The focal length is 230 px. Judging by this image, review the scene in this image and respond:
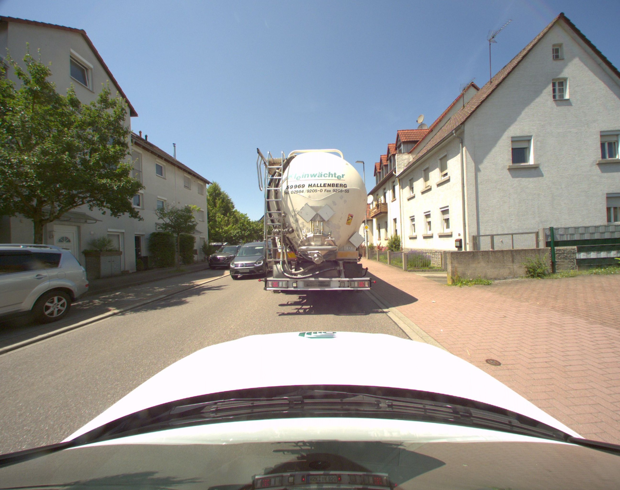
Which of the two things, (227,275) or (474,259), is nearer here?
(474,259)

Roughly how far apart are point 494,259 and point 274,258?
695 cm

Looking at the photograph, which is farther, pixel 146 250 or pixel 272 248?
pixel 146 250

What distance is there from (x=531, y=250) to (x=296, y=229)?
24.7 ft

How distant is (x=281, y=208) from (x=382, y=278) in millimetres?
6060

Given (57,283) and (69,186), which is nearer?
(57,283)

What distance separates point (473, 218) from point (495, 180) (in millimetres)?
2046

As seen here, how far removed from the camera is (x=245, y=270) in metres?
11.4

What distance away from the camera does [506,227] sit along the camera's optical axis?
35.8ft

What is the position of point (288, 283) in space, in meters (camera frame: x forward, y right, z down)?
(5.20, -0.58, 0.88)

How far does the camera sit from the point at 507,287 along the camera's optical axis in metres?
6.33

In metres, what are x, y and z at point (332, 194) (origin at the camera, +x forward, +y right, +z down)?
(5.22, 0.40, -1.08)

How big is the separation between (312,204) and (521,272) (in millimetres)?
7155

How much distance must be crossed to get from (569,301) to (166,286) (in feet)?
40.1

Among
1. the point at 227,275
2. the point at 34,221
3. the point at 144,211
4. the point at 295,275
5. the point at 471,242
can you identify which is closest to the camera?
the point at 295,275

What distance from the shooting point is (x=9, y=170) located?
6262mm

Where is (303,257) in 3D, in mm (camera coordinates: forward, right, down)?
(5778, -264, 328)

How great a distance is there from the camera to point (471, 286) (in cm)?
682

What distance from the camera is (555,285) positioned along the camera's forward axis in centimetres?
604

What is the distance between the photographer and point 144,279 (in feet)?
35.2

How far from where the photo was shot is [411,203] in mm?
17623

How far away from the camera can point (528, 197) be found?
428 inches

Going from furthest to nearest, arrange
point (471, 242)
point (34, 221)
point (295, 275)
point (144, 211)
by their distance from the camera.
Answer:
point (144, 211)
point (471, 242)
point (34, 221)
point (295, 275)
